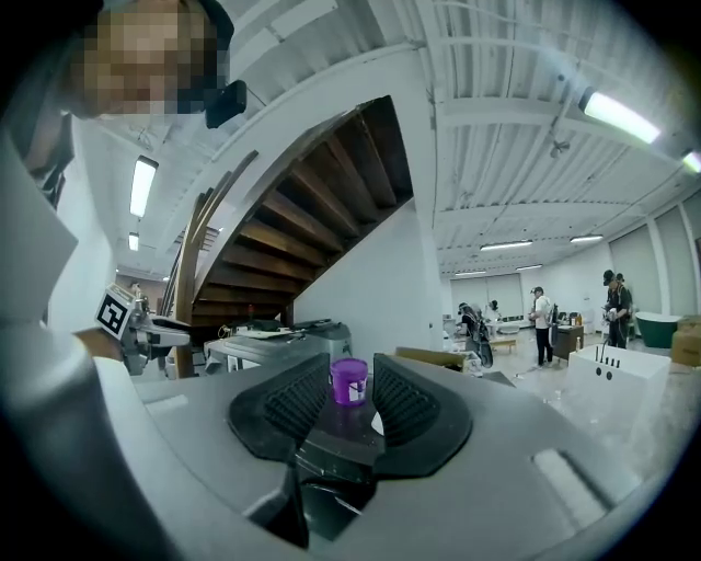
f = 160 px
Find the distance between the spot at pixel <287, 124> and the bucket at pixel <348, 381>. Report lengths in metres.
1.43

How far off is the spot at pixel <287, 124> from whoever took this picture? Report lengths in metres.
0.78

I'm wondering how far the spot at pixel <253, 164> is from the spot at pixel <468, 255>. Report lengths in metres.
4.24

So how far away from us is the bucket at pixel <348, 381> in this picture? Report lengths in metres.
0.61

Of the spot at pixel <325, 320> and the spot at pixel <264, 229>, which has the smaller depth?
spot at pixel <264, 229>

